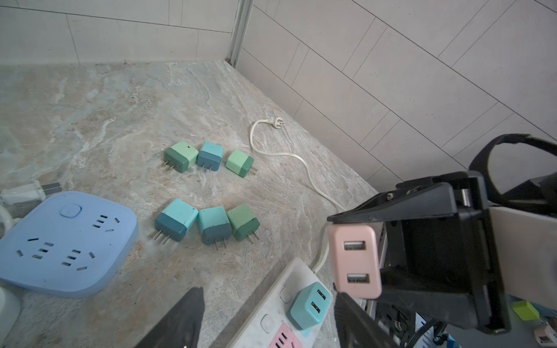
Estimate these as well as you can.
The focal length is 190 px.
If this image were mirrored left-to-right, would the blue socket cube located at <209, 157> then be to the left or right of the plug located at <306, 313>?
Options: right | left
right
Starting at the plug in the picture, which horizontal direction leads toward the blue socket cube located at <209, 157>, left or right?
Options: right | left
left
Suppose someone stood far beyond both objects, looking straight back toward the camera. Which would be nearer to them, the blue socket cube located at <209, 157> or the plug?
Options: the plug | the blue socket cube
the blue socket cube
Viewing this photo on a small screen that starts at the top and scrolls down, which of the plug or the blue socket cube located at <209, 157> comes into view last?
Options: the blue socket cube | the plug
the plug
